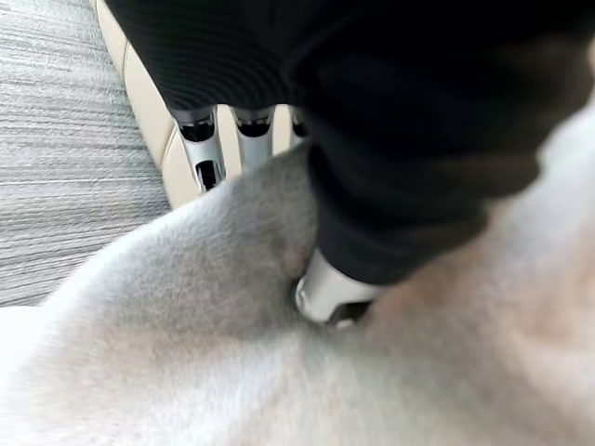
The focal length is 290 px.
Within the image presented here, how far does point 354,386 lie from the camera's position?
0.096 m

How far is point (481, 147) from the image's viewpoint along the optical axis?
0.052 meters

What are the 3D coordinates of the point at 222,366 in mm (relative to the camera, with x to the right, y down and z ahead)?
(-27, 43, 99)

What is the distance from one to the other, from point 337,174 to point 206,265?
0.199 feet

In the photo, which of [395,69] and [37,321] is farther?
[37,321]

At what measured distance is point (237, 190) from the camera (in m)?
0.101

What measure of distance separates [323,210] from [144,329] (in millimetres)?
73

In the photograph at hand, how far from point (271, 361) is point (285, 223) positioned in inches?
1.90

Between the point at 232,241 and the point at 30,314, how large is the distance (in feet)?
0.222

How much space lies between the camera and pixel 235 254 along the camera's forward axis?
0.101m

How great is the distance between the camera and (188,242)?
9.7 cm

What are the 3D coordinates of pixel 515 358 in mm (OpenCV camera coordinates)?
(69, 38, 94)

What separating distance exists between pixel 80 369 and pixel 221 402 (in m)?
0.045

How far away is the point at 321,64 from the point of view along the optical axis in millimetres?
51

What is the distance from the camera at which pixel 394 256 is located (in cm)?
6.6

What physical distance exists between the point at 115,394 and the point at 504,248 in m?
0.134

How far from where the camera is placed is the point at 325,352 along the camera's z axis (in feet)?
0.330

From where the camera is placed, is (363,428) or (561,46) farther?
(363,428)

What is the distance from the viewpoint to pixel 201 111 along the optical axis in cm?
10.1

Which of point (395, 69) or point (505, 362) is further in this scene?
point (505, 362)

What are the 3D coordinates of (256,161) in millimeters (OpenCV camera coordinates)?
(-22, -37, 135)
